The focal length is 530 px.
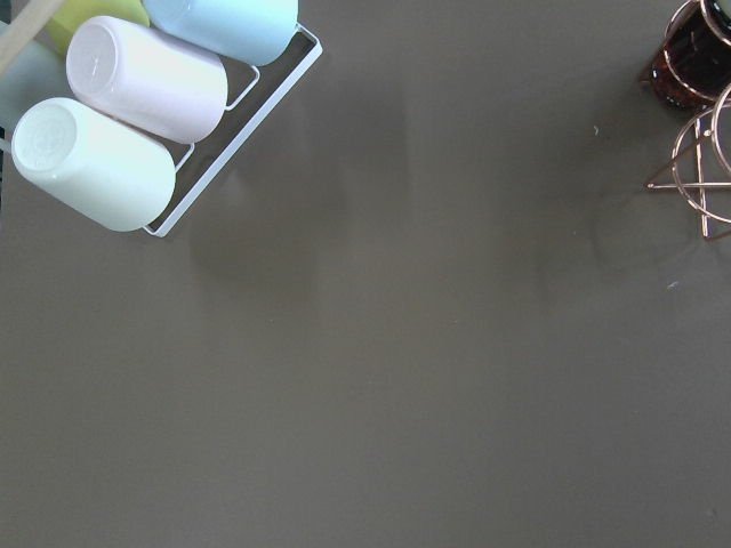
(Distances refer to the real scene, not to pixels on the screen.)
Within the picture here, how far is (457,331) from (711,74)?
254mm

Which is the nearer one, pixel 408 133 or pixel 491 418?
pixel 491 418

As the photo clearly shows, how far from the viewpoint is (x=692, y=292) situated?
408mm

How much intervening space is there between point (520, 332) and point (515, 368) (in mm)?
28

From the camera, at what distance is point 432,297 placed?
0.44 meters

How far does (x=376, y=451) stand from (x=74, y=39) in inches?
14.21

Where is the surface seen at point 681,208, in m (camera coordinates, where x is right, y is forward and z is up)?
(0.248, 0.417, 0.054)

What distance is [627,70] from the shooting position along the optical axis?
43.6 cm

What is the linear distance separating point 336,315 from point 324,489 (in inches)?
5.55

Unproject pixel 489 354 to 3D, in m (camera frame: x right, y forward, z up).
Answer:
(0.099, 0.425, -0.062)

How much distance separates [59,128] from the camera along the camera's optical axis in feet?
1.05

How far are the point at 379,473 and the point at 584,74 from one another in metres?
0.37

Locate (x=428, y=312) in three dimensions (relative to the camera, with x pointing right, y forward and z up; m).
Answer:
(0.052, 0.436, -0.029)

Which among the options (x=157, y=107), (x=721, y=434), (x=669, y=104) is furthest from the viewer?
(x=669, y=104)

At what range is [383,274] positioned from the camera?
1.463ft

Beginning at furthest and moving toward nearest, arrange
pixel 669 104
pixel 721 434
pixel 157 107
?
pixel 669 104, pixel 721 434, pixel 157 107

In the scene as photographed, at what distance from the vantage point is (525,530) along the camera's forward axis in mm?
404

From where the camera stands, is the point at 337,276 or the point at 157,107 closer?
the point at 157,107

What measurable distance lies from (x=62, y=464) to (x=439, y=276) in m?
0.37

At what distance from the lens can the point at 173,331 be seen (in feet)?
1.54

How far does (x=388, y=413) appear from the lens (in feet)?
1.41

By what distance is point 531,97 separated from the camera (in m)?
0.45

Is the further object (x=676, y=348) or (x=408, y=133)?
(x=408, y=133)
